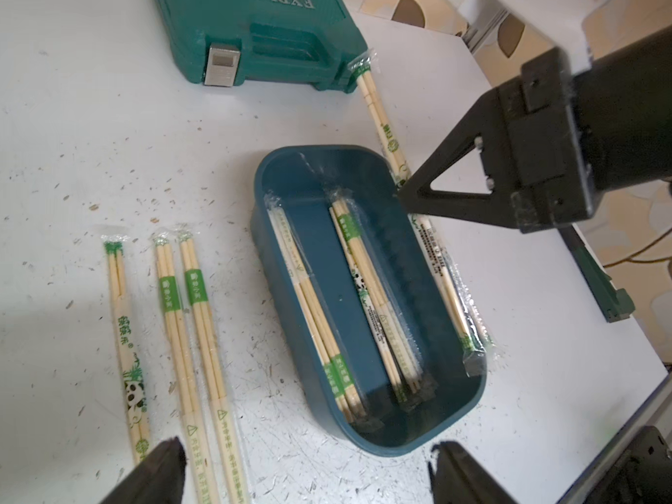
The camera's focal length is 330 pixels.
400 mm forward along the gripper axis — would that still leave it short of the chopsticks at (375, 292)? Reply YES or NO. NO
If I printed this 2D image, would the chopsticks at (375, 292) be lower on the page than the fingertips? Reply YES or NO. NO
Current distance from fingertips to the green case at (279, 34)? 429 mm
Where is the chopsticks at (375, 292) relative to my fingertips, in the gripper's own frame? 66 mm right, 81 mm down, 226 mm forward
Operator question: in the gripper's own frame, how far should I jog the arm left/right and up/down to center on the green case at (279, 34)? 37 mm left, 146 mm up
